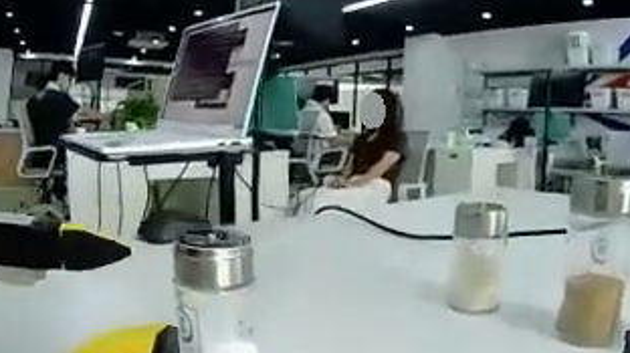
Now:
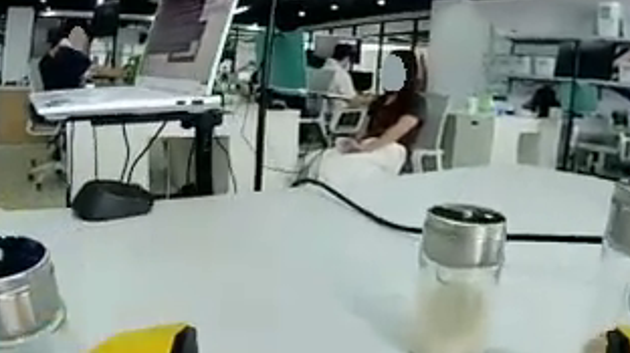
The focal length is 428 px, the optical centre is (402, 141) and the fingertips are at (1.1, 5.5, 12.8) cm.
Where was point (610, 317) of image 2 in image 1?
[583, 267]
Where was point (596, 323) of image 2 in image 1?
[575, 269]
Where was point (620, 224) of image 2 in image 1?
[579, 197]
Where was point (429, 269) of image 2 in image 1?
[458, 243]
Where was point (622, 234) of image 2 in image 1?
[581, 203]
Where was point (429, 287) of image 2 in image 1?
[459, 257]
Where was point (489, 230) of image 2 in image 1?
[498, 215]
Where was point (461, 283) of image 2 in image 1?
[482, 255]
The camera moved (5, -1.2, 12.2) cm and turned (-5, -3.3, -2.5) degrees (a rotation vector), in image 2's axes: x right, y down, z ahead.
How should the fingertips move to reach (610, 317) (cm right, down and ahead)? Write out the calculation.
In image 1: (583, 267)
Lens distortion: too large to triangulate
Estimated depth ≈ 14.9 cm
Right of the camera ≈ 8.5 cm
Down from the camera ≈ 7.2 cm
Offset = (right, down, depth) − fingertips = (8.5, 7.2, 14.9) − (1.1, 5.5, 12.8) = (7.4, 1.7, 2.1) cm
Between the fingers? no
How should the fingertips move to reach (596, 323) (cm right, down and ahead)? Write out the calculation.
In image 1: (575, 269)
Lens distortion: too large to triangulate
Estimated depth ≈ 15.7 cm
Right of the camera ≈ 8.3 cm
Down from the camera ≈ 7.8 cm
Offset = (right, down, depth) − fingertips = (8.3, 7.8, 15.7) − (1.1, 5.5, 12.8) = (7.2, 2.3, 2.9) cm
Between the fingers? no
